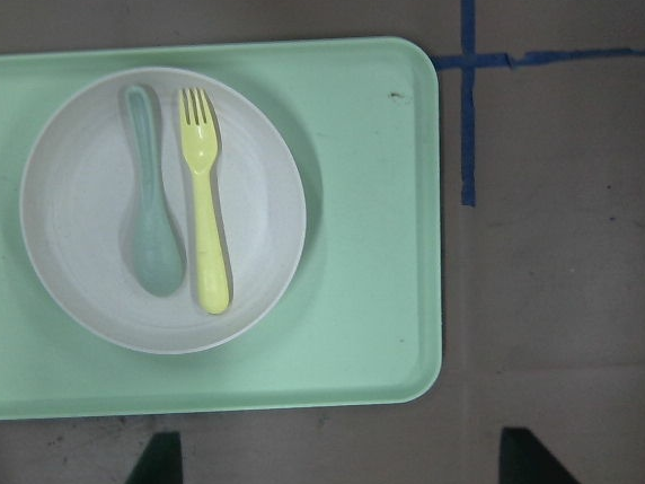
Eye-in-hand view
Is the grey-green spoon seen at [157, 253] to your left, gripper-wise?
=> Yep
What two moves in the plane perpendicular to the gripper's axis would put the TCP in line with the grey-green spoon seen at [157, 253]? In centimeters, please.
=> 11.9 centimeters left, 3.6 centimeters up
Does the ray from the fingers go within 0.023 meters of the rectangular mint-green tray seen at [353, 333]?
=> Nope
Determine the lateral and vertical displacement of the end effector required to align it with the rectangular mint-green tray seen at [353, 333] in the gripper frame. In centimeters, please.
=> 2.8 centimeters right, 2.6 centimeters down
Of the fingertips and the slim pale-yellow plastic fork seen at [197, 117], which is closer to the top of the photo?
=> The slim pale-yellow plastic fork seen at [197, 117]
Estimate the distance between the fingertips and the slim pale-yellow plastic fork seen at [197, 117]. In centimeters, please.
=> 27.0 centimeters
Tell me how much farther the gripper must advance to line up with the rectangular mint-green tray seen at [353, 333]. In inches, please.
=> 9.4 inches
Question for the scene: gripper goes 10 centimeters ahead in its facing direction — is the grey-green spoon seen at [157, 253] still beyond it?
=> Yep
